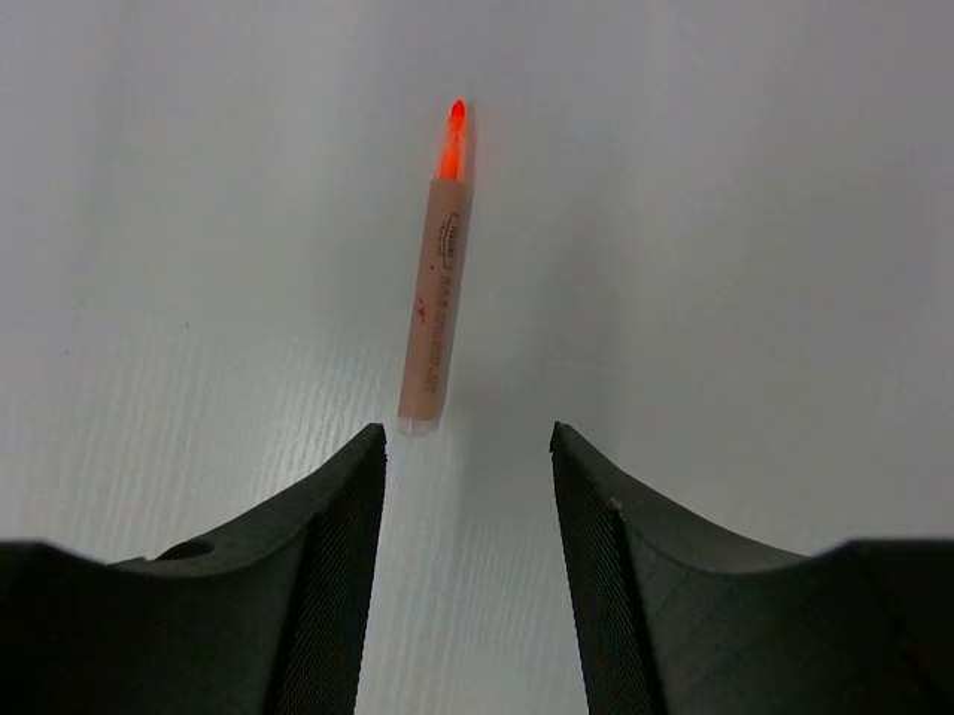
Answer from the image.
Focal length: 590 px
Prompt: the orange pen, width
Response: 0.5 in

Prompt: Estimate the camera's range to the orange pen.
(1) 32.1 in
(2) 15.3 in
(3) 3.5 in
(4) 7.3 in
Response: 4

Prompt: Give the true size of the orange pen along its longest axis.
(1) 7.5 in
(2) 4.3 in
(3) 13.4 in
(4) 23.7 in
Response: 2

